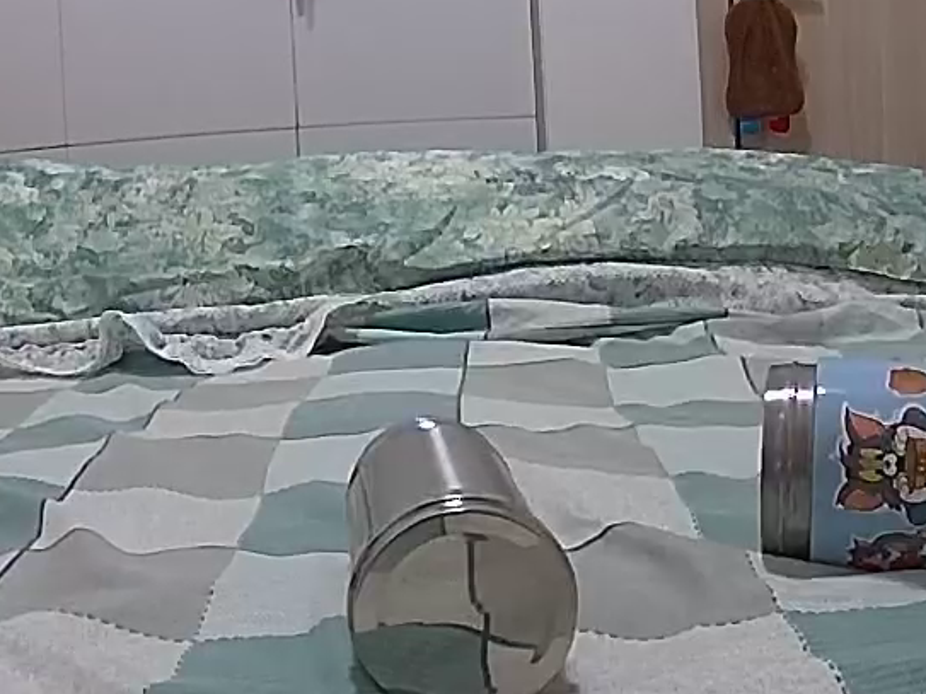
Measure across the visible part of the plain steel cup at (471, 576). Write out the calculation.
Physical size ≈ 6.2 cm
Opposite edges: (350, 575), (576, 578)
Size in pixels = √((576 − 350)² + (578 − 575)²) = 226 px
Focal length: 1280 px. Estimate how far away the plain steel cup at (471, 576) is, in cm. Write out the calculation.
Depth = focal length × physical size / size in pixels = 1280 × 6.2 / 226 = 35.1 cm
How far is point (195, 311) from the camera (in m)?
1.081
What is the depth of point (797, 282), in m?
1.065
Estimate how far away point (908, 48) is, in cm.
219.2
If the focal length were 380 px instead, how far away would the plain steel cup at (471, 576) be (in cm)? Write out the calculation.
Depth = focal length × physical size / size in pixels = 380 × 6.2 / 226 = 10.4 cm
